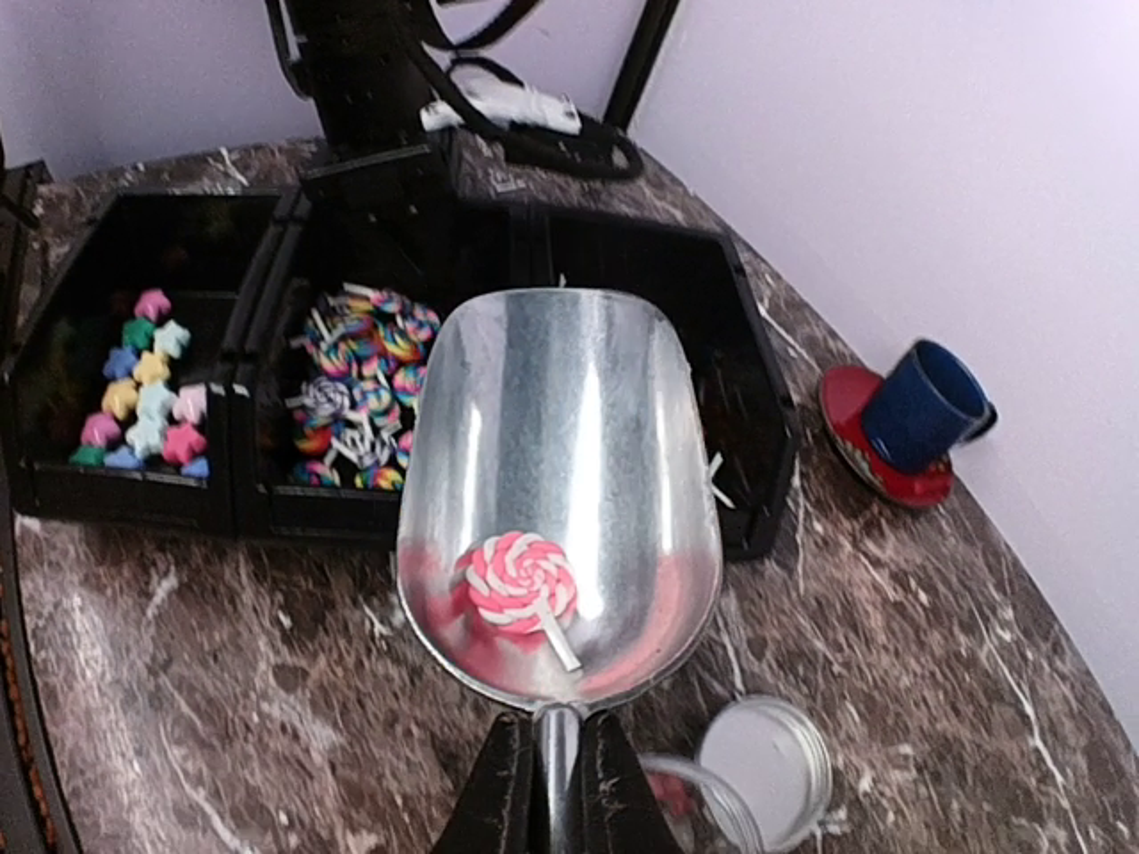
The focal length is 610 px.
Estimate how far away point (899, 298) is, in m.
0.542
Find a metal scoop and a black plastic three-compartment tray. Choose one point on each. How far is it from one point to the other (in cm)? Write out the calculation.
Metal scoop: pixel (559, 436), depth ~ 10.8 cm
Black plastic three-compartment tray: pixel (262, 249), depth ~ 25.5 cm
Difference across the image ~ 16.1 cm
Depth difference = 25.5 - 10.8 = 14.7 cm
Distance = sqrt(difference across the image**2 + depth difference**2) = sqrt(16.1**2 + 14.7**2) = 21.8 cm
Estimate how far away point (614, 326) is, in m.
0.117
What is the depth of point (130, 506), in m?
0.215
